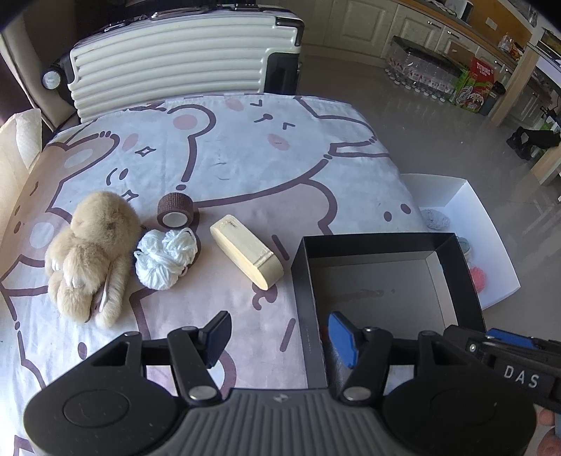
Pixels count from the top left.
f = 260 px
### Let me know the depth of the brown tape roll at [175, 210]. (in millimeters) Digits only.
275

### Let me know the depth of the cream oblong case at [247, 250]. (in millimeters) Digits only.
257

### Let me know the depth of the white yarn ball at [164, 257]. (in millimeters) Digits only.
248

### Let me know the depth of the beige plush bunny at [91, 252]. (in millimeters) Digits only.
212

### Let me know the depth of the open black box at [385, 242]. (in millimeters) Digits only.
272

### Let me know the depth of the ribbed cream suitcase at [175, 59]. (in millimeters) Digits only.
360

